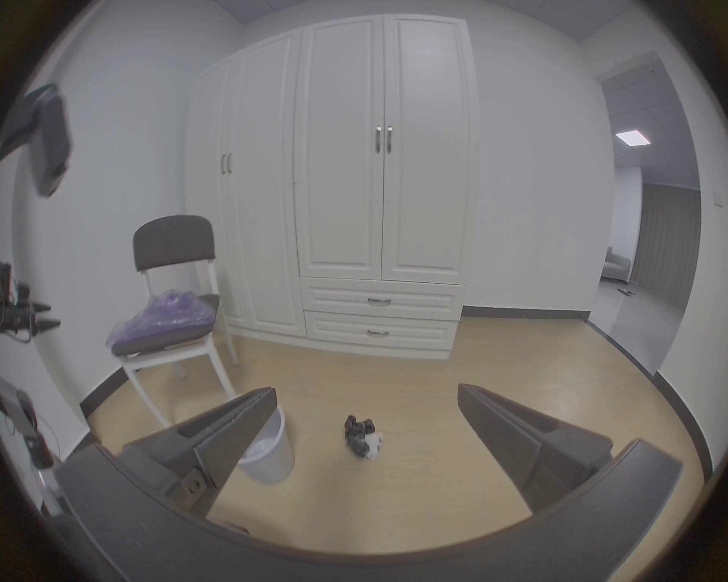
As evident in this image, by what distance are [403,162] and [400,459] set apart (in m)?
1.100

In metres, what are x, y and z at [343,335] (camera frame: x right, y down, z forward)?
(-0.110, 0.233, 1.040)

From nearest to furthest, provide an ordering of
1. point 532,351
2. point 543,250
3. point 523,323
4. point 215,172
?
point 215,172
point 532,351
point 543,250
point 523,323

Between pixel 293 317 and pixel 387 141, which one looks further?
pixel 293 317

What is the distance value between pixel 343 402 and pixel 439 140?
3.787 ft

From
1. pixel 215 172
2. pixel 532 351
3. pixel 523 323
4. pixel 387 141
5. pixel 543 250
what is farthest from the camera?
pixel 523 323

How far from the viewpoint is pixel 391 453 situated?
0.562m

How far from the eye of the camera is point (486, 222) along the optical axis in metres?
1.206

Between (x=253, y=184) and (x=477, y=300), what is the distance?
1.664 m

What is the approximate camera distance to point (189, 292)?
0.578 m

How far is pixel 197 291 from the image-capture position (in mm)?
1237

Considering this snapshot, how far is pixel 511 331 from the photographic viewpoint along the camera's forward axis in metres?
1.241

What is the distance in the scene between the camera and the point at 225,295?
1077mm

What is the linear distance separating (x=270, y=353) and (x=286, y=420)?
47.7 cm

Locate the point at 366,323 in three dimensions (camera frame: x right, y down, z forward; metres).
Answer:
(0.009, 0.158, 0.986)

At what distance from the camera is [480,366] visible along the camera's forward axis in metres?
0.947

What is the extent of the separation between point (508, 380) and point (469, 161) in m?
1.055

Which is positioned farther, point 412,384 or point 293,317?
point 293,317

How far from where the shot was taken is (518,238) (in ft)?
3.912

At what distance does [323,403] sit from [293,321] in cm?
48.2

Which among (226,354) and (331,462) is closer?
(331,462)

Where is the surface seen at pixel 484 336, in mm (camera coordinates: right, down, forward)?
(826, 309, 1206)

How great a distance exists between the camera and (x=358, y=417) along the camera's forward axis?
0.706m
